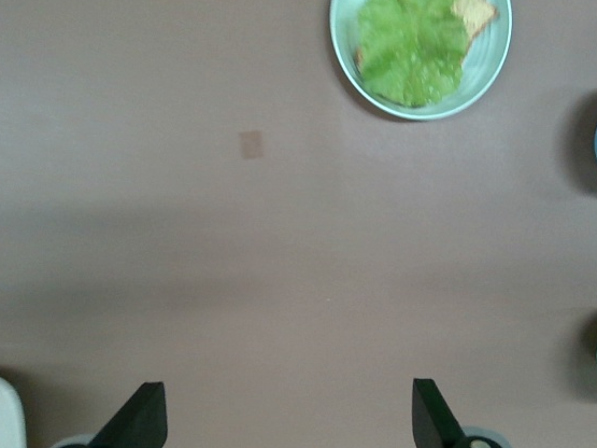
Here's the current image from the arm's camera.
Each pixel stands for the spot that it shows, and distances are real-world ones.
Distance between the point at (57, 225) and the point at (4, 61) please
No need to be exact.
~0.17 meters
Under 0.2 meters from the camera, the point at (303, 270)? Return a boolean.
false
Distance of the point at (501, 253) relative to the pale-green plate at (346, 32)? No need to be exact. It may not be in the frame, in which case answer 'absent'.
~0.32 meters
